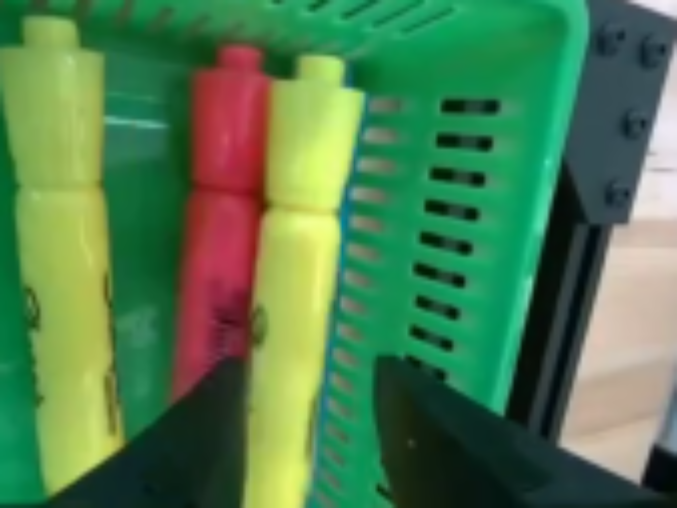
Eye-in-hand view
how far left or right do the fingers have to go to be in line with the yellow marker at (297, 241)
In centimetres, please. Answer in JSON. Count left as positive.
{"left_cm": 0.4}

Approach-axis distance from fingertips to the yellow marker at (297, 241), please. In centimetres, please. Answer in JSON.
{"value_cm": 1.5}

